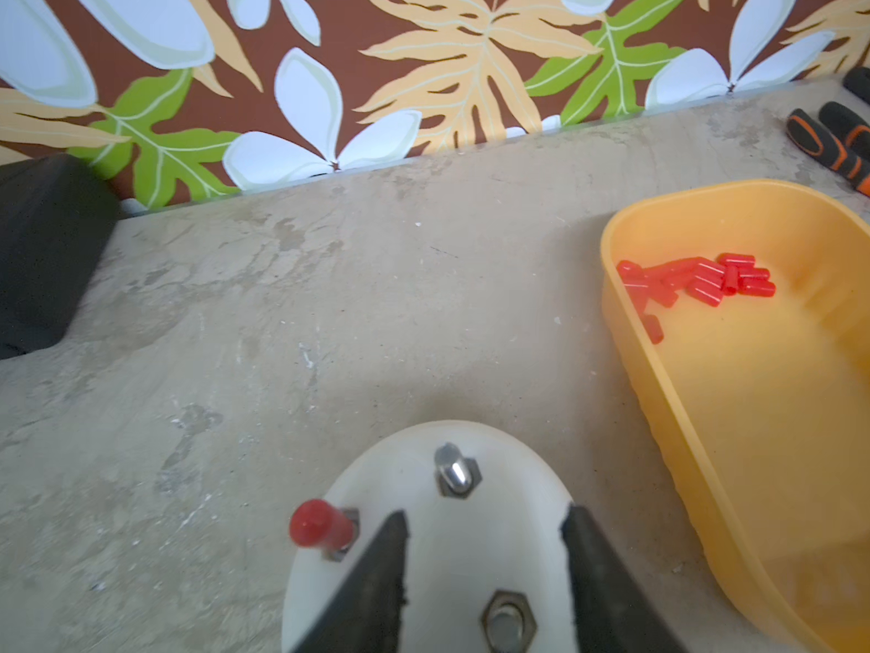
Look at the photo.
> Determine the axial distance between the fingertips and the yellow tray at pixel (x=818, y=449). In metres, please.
0.104
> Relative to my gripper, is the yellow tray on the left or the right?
right
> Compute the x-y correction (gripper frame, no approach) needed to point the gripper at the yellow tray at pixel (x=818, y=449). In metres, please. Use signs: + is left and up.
[-0.197, -0.075]
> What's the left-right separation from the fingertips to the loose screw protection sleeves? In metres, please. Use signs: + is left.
-0.164
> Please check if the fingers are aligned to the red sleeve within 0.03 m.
no
